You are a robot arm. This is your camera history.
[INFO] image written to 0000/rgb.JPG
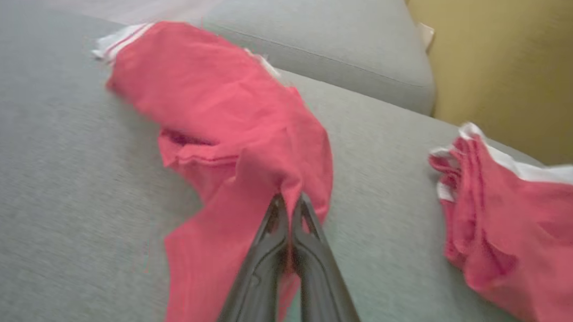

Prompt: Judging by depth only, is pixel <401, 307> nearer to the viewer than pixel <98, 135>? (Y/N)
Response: Y.

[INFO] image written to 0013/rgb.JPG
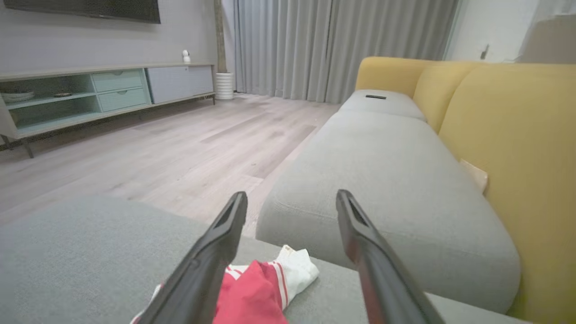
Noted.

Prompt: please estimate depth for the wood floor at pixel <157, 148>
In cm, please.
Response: 158

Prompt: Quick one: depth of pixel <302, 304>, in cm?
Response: 26

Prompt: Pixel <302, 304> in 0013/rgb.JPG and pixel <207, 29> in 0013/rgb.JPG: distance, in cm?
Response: 363

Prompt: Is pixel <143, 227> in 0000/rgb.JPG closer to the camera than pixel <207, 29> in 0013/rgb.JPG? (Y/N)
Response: Y.

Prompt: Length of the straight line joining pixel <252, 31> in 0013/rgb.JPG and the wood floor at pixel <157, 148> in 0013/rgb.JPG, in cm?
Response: 280

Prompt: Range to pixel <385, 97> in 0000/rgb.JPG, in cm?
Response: 55

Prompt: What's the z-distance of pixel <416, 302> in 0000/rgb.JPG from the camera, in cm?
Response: 17

